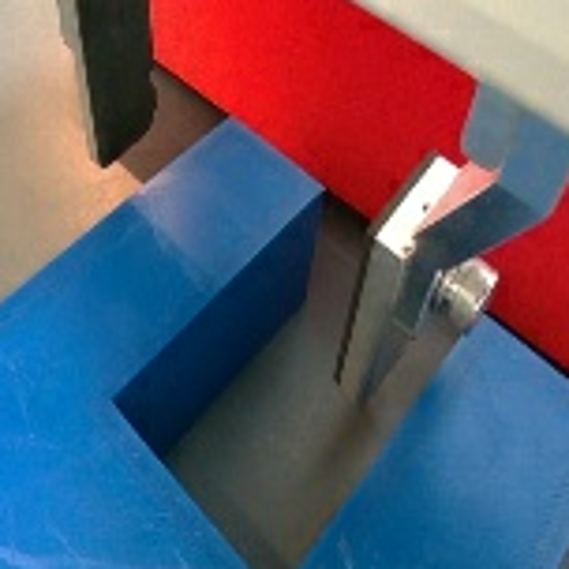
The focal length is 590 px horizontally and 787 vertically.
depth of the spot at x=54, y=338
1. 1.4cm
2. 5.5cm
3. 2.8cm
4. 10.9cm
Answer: 4
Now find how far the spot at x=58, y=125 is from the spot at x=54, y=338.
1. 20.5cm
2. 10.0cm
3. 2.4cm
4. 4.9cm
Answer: 2
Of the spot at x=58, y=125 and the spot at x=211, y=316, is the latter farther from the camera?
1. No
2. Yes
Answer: 1
